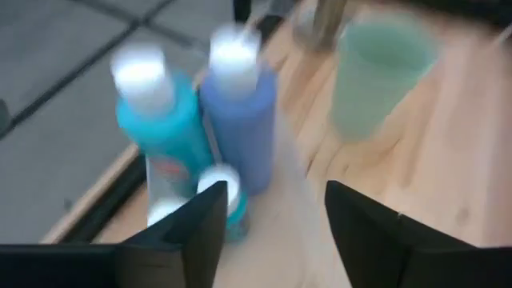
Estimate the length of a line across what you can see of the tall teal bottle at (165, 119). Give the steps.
Real span ≈ 4.4 cm
Endpoints: (123, 130), (198, 111)
Apparent span = √((198 - 123)² + (130 - 111)²) = 77 px
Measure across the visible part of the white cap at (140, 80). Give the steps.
Real span ≈ 2.7 cm
Endpoints: (117, 87), (169, 72)
Apparent span = √((169 - 117)² + (87 - 72)²) = 54 px
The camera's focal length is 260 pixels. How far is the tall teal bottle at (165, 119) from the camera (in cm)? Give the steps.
Distance = focal length · real span / apparent span = 260 · 4.4 / 77 = 14.9 cm
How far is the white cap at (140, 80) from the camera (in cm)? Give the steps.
Distance = focal length · real span / apparent span = 260 · 2.7 / 54 = 13.0 cm
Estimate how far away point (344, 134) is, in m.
0.30
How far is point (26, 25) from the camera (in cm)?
183.3
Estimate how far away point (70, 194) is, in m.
1.20
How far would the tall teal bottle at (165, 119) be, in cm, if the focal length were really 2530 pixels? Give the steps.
Distance = focal length · real span / apparent span = 2530 · 4.4 / 77 = 144.6 cm
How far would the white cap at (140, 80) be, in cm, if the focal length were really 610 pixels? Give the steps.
Distance = focal length · real span / apparent span = 610 · 2.7 / 54 = 30.5 cm
